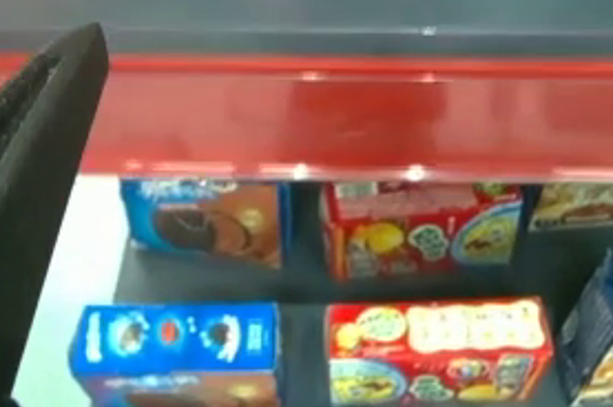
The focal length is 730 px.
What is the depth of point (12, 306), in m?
0.09
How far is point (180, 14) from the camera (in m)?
0.22
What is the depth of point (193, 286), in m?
0.58
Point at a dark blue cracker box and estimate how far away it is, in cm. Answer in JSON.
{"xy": [164, 357], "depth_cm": 46.1}
